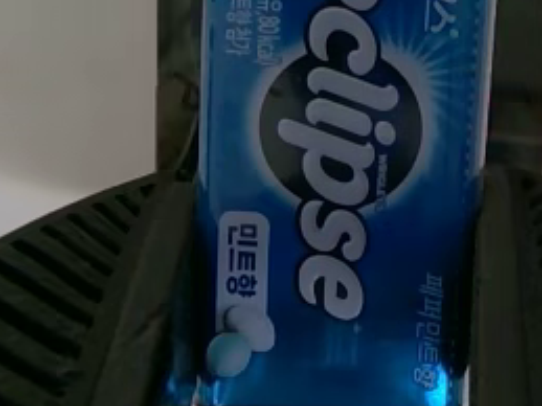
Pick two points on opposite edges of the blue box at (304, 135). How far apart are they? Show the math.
True size ≈ 3.8 cm
Edge pixels: (201, 130), (481, 146)
Apparent size = √((481 - 201)² + (146 - 130)²) = 280 px
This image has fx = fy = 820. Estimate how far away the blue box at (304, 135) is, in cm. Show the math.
Distance = focal length · true size / apparent size = 820 · 3.8 / 280 = 11.1 cm
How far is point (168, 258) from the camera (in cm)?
10.1
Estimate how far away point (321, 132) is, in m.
0.109
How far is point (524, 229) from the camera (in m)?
0.108
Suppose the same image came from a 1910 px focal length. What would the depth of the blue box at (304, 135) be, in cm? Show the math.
Distance = focal length · true size / apparent size = 1910 · 3.8 / 280 = 25.9 cm
